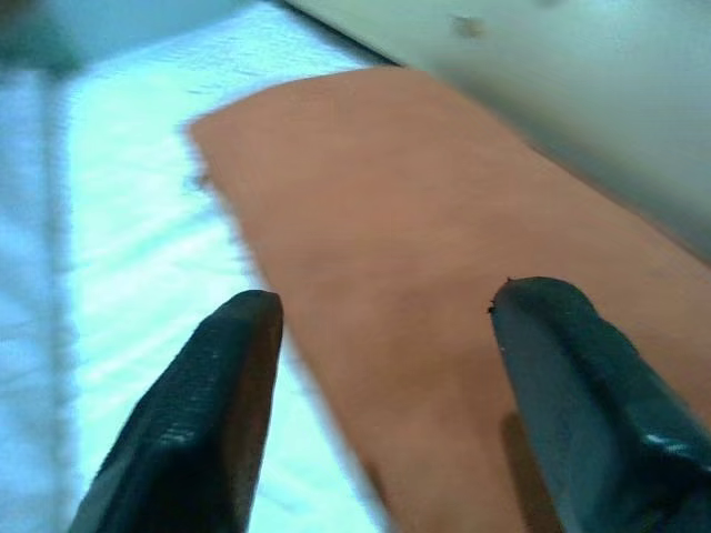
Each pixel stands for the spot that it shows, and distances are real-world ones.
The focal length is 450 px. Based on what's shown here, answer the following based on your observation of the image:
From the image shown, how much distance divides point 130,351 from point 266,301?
0.295 m

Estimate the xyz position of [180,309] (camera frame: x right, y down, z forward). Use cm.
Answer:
(-14.1, 3.5, 35.8)

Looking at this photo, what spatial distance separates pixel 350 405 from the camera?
0.198m

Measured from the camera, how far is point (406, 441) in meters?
0.180

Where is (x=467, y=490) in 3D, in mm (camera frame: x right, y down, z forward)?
(38, 79, 158)

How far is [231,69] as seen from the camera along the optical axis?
61.0 cm

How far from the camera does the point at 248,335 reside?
7.4cm

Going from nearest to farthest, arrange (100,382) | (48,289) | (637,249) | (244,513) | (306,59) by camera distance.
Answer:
(244,513) → (637,249) → (100,382) → (48,289) → (306,59)

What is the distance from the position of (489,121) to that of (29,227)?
42.4cm

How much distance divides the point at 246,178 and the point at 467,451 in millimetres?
226

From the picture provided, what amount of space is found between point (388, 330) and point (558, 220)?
0.351 ft

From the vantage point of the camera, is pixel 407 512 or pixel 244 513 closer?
pixel 244 513

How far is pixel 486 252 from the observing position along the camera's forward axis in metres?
0.220

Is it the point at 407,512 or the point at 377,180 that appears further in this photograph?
the point at 377,180

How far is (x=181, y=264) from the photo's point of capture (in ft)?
1.280

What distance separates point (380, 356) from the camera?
0.664 feet

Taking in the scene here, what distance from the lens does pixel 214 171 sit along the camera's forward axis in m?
0.331
